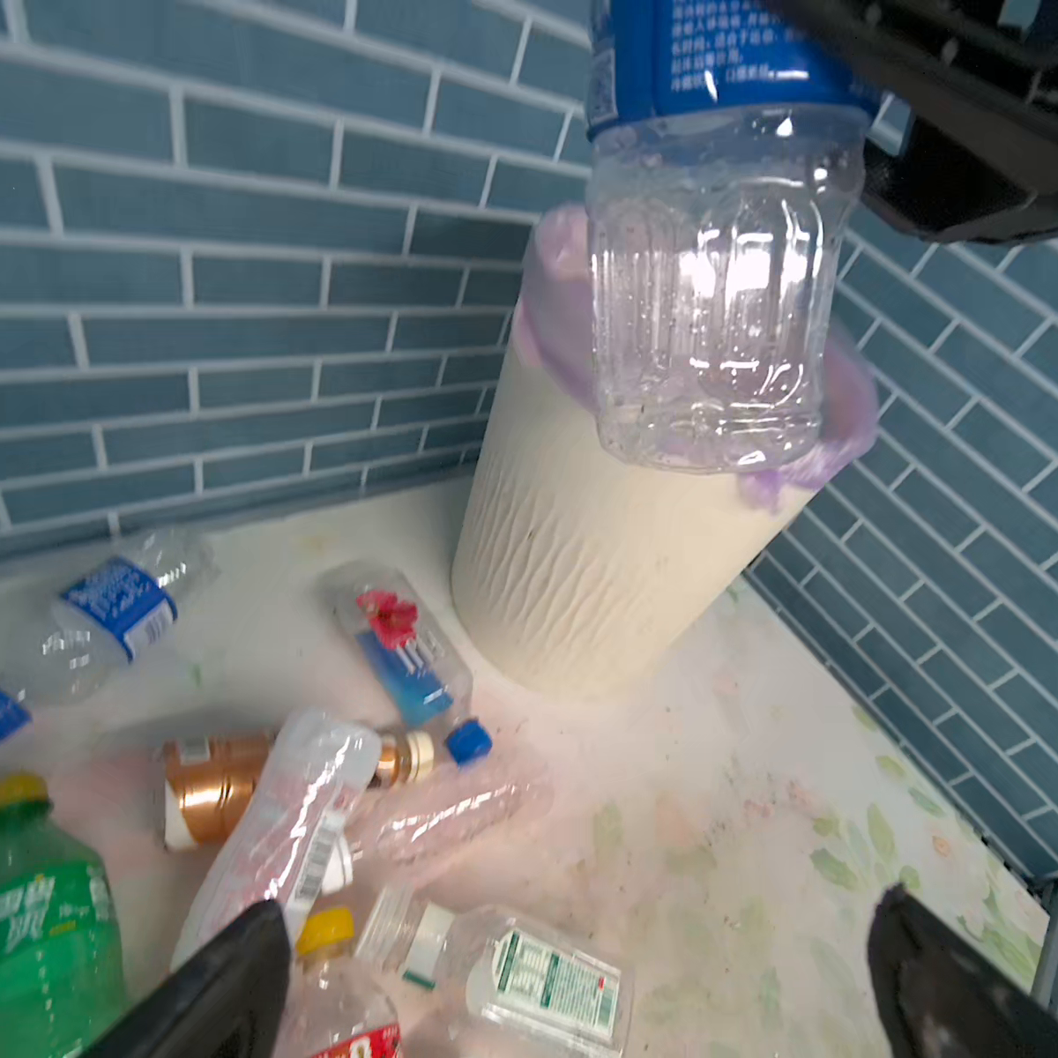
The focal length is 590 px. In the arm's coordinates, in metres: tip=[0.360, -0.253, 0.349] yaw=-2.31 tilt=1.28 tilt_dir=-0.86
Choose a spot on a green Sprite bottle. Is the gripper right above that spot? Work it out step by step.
Green Sprite bottle: pixel (31, 927)
Where the gripper would land: below the picture
Error right in the picture ≈ -0.156 m
Error up in the picture ≈ 0.060 m
Picture right, in the arm's axes = (cos(yaw), sin(yaw)) = (cos(-2.31), sin(-2.31)) = (-0.674, -0.739)
Picture up, in the arm's axes = (-sin(yaw), cos(yaw)) = (0.739, -0.674)
Move = error right · picture right + error up · picture up = -0.156 · (-0.674, -0.739) + 0.060 · (0.739, -0.674) = (0.149, 0.075) m
New position = tip + move = (0.360, -0.253) + (0.149, 0.075) = (0.509, -0.178) m
Distance to move = √(0.149² + 0.075²) = 0.167 m
Lined up (within 0.02 m)? 0.167 ≥ 0.02, so no
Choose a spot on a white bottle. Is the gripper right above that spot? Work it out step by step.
White bottle: pixel (84, 629)
Where the gripper would land: below the picture
Error right in the picture ≈ -0.212 m
Error up in the picture ≈ 0.213 m
Picture right, in the arm's axes = (cos(yaw), sin(yaw)) = (cos(-2.31), sin(-2.31)) = (-0.674, -0.739)
Picture up, in the arm's axes = (-sin(yaw), cos(yaw)) = (0.739, -0.674)
Move = error right · picture right + error up · picture up = -0.212 · (-0.674, -0.739) + 0.213 · (0.739, -0.674) = (0.300, 0.013) m
New position = tip + move = (0.360, -0.253) + (0.300, 0.013) = (0.660, -0.240) m
Distance to move = √(0.300² + 0.013²) = 0.300 m
Lined up (within 0.02 m)? 0.300 ≥ 0.02, so no
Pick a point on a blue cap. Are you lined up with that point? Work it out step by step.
Blue cap: pixel (472, 743)
Where the gripper would land: below the picture
Error right in the picture ≈ 0.042 m
Error up in the picture ≈ 0.202 m
Picture right, in the arm's axes = (cos(yaw), sin(yaw)) = (cos(-2.31), sin(-2.31)) = (-0.674, -0.739)
Picture up, in the arm's axes = (-sin(yaw), cos(yaw)) = (0.739, -0.674)
Move = error right · picture right + error up · picture up = 0.042 · (-0.674, -0.739) + 0.202 · (0.739, -0.674) = (0.121, -0.167) m
New position = tip + move = (0.360, -0.253) + (0.121, -0.167) = (0.481, -0.420) m
Distance to move = √(0.121² + (-0.167)²) = 0.206 m
Lined up (within 0.02 m)? 0.206 ≥ 0.02, so no
